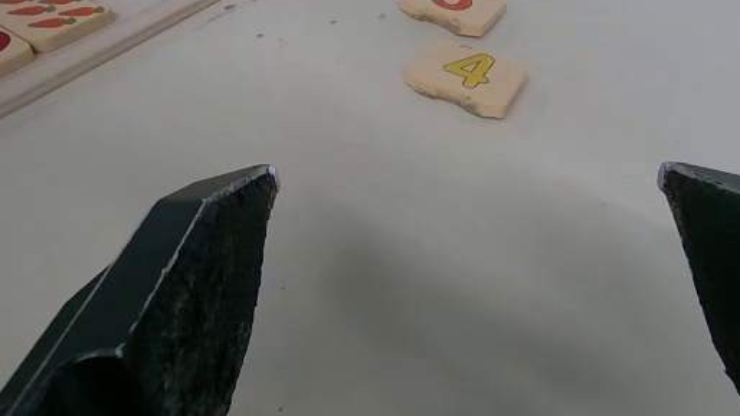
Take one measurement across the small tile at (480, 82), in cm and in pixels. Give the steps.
Physical size ≈ 3.6 cm
Edges: (415, 61), (516, 95)
Size in pixels = sqrt((516 - 415)^2 + (95 - 61)^2) = 107 px
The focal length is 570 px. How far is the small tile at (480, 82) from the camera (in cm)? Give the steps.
Depth = focal length * physical size / size in pixels = 570 * 3.6 / 107 = 19.2 cm
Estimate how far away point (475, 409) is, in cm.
10.9
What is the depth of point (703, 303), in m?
0.090
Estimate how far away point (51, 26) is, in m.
0.182
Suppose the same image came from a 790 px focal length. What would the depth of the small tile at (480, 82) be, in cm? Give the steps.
Depth = focal length * physical size / size in pixels = 790 * 3.6 / 107 = 26.6 cm
